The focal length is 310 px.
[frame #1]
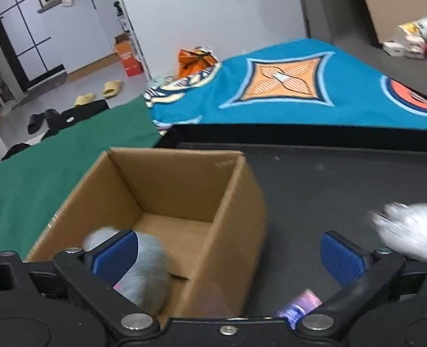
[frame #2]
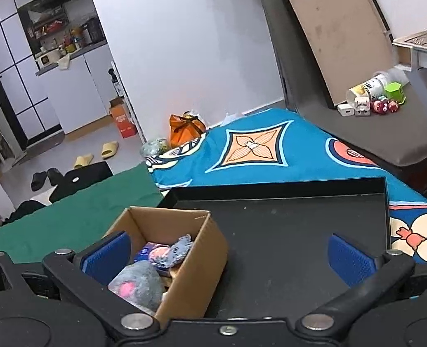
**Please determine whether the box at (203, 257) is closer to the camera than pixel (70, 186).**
yes

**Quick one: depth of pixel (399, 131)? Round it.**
roughly 0.63 m

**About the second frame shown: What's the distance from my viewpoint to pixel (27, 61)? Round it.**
roughly 2.75 m

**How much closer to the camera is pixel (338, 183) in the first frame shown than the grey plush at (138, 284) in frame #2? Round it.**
0.05 m

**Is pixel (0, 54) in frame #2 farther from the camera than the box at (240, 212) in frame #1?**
yes

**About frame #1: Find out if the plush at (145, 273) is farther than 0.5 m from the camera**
no

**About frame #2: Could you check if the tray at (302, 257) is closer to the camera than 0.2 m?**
no

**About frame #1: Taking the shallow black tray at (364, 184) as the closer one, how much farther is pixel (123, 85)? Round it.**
roughly 1.71 m

